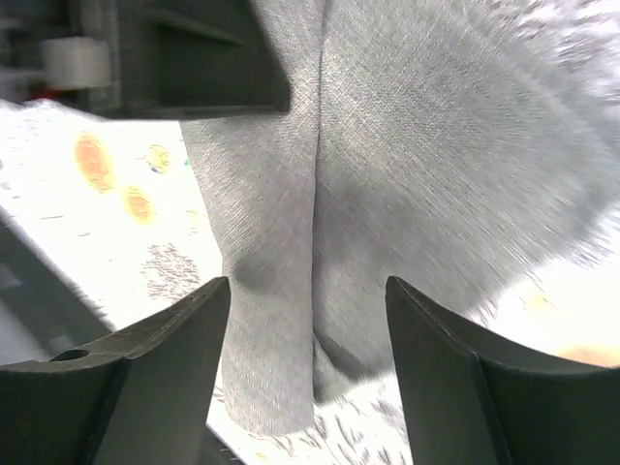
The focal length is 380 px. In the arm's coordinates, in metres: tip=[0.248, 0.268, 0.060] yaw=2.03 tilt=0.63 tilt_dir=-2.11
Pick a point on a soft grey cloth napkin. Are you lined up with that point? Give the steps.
Soft grey cloth napkin: pixel (440, 159)
Where the gripper would land if lowered vertically: (342, 245)
Error right in the image ≈ 0.042 m
Error up in the image ≈ 0.045 m
Image right, in the arm's axes = (cos(yaw), sin(yaw)) = (cos(2.03), sin(2.03)) = (-0.443, 0.896)
Image up, in the arm's axes = (-sin(yaw), cos(yaw)) = (-0.896, -0.443)
Move = error right · image right + error up · image up = 0.042 · (-0.443, 0.896) + 0.045 · (-0.896, -0.443) = (-0.059, 0.018) m
Target = tip + move = (0.248, 0.268) + (-0.059, 0.018) = (0.189, 0.286) m
Distance to move = √((-0.059)² + 0.018²) = 0.062 m
Lined up (within 0.02 m)? 0.062 ≥ 0.02, so no
